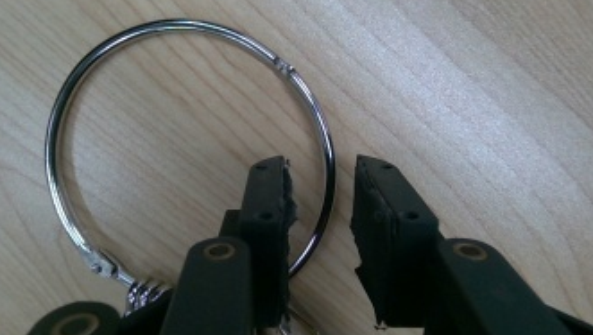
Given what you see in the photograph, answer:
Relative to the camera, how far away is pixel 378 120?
0.386 feet

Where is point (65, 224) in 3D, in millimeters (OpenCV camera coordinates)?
(-74, 18, 122)

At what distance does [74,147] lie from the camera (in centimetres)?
12.0

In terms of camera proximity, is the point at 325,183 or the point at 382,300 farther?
the point at 325,183

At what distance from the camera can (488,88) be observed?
0.116 meters

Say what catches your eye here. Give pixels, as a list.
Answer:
- big metal key ring [185,140]

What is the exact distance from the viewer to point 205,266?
6.5 centimetres

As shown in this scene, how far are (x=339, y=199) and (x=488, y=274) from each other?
0.198 ft

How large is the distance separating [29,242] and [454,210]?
13.6cm

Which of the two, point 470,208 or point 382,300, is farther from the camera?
point 470,208

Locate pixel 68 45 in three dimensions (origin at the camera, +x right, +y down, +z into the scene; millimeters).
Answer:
(-70, -37, 117)

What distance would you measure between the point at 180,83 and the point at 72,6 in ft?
0.131

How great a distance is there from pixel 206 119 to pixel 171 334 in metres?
0.077

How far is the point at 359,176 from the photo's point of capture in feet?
0.299

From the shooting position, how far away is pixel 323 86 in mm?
117

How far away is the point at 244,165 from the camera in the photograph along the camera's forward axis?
0.120 meters

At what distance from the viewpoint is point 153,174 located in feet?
0.396
